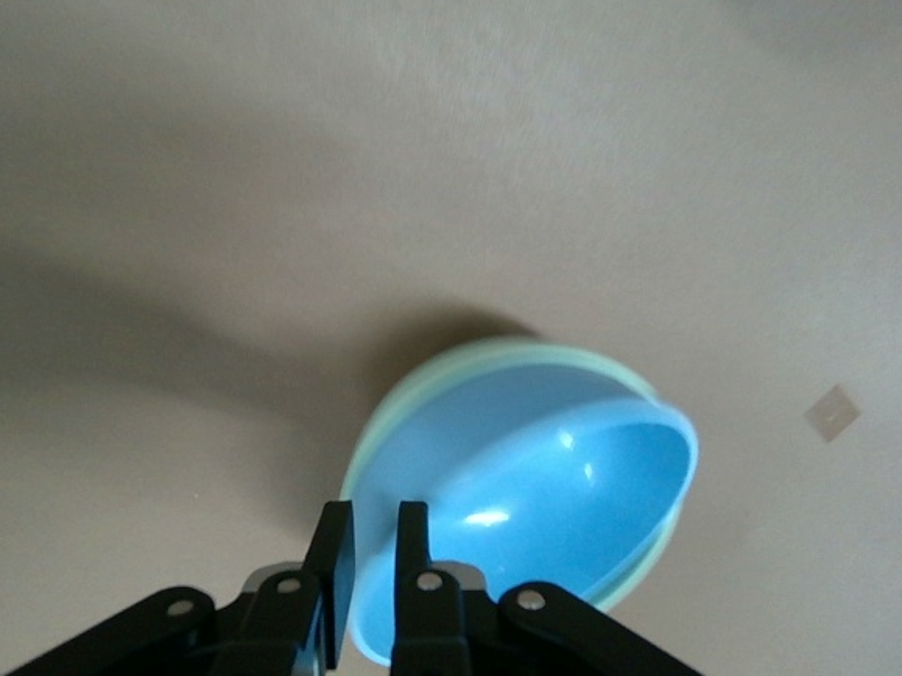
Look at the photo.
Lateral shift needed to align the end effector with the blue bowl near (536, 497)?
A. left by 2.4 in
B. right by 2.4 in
B.
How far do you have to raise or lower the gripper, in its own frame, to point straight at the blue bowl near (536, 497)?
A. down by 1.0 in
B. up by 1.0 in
A.
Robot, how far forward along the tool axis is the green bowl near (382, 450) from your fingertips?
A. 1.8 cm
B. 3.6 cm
B.
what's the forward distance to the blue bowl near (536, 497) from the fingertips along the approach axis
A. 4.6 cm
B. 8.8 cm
B.
